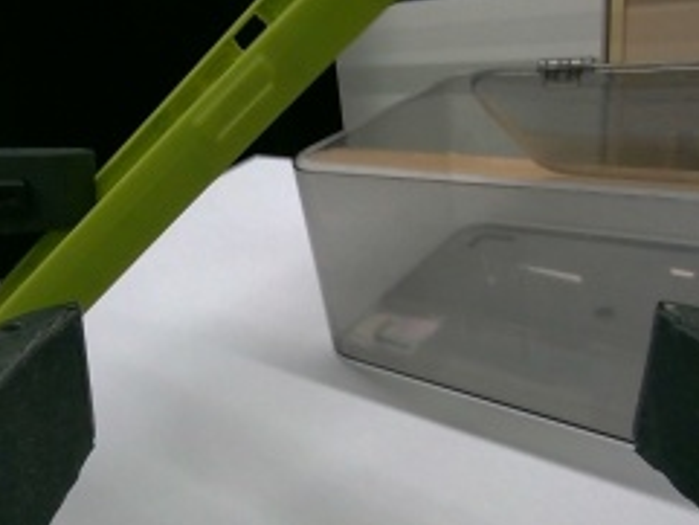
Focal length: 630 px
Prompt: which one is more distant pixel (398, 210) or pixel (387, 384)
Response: pixel (387, 384)

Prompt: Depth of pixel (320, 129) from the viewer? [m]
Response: 1.527

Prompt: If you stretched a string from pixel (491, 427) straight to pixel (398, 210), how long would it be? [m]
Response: 0.094

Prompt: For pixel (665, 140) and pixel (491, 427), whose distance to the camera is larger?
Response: pixel (665, 140)

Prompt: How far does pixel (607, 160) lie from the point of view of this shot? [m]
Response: 0.361

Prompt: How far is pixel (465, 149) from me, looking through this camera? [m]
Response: 0.400

